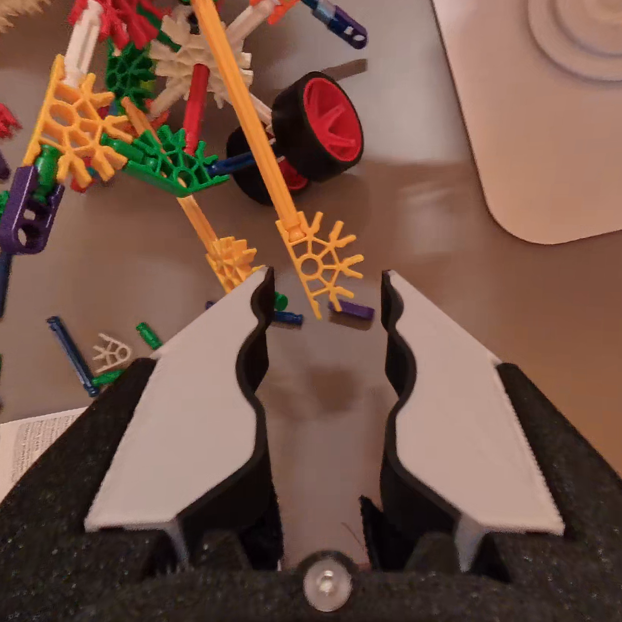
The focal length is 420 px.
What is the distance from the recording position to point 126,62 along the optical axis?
0.180 metres

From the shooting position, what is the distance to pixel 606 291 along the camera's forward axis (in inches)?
7.64

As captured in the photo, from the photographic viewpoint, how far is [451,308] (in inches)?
8.25

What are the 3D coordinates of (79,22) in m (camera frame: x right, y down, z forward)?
(-0.071, -0.088, 0.133)

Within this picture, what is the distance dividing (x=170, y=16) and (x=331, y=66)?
118 millimetres

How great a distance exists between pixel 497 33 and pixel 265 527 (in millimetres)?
286

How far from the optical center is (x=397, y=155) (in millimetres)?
227

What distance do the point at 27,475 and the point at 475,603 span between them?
2.76 inches

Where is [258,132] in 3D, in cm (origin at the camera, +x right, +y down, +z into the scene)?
(-1.6, -5.7, 13.5)

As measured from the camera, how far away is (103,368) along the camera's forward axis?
244 mm

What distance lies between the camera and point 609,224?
19.5 centimetres

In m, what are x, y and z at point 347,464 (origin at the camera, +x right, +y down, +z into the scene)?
(0.020, 0.079, 0.210)

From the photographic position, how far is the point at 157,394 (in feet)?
0.280

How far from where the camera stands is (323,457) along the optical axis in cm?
21.4

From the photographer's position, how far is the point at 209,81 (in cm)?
16.4
